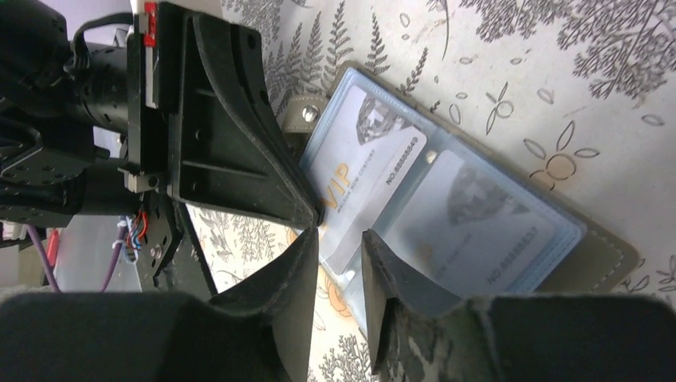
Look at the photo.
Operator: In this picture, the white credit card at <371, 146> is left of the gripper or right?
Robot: right
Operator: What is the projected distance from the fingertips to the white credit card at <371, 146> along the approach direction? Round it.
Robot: about 4 centimeters
